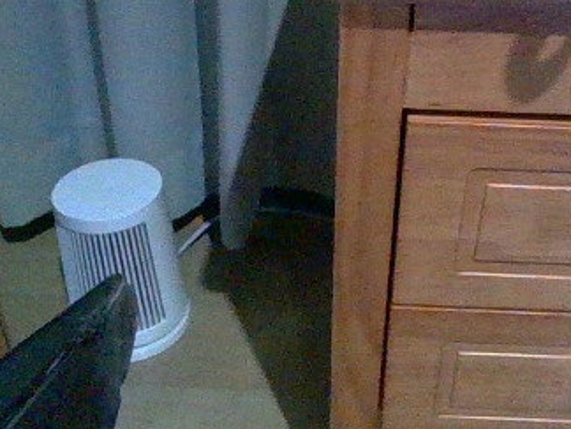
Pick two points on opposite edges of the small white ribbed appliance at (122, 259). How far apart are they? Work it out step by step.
Real size ≈ 12.4 cm
Edge pixels: (62, 273), (177, 248)
Size in pixels = sqrt((177 - 62)^2 + (273 - 248)^2) = 118 px
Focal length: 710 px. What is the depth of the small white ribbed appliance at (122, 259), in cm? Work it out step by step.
Distance = focal length * real size / size in pixels = 710 * 12.4 / 118 = 74.6 cm
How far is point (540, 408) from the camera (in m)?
0.532
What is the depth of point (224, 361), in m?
0.790
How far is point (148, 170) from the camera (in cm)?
77.8
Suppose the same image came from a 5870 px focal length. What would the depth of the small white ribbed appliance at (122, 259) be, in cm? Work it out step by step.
Distance = focal length * real size / size in pixels = 5870 * 12.4 / 118 = 616.8 cm
